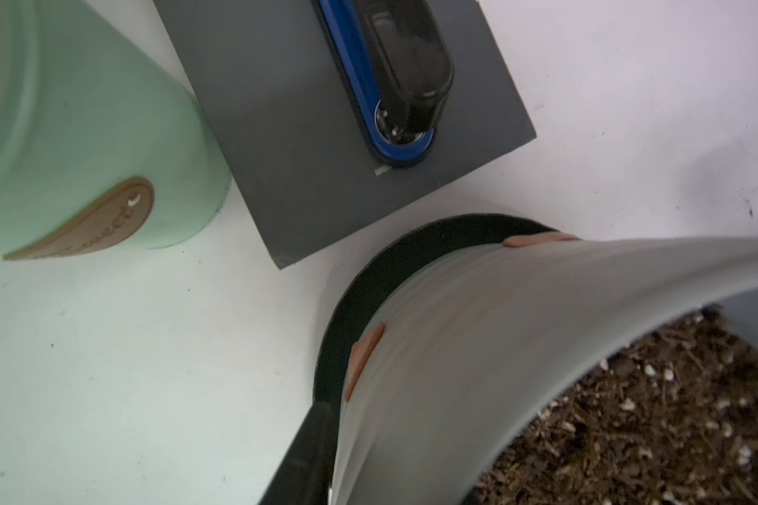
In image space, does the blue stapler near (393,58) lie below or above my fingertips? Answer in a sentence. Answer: The blue stapler near (393,58) appears above the fingertips in the photo.
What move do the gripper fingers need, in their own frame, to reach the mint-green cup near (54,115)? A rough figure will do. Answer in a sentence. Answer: The fingertips will meet the mint-green cup near (54,115) after a gripper-frame move of 9 centimetres to the left, 8 centimetres up and 3 centimetres forward.
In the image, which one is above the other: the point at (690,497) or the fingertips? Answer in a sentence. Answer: In the image, the fingertips are above the point at (690,497).
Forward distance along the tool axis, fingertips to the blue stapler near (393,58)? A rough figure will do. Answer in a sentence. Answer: The forward distance from the fingertips along the gripper's pointing direction to the blue stapler near (393,58) is 8 centimetres.
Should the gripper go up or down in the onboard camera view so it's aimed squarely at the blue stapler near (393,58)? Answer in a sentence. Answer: From the wrist cam's viewpoint, getting the tool on the blue stapler near (393,58) means going up.
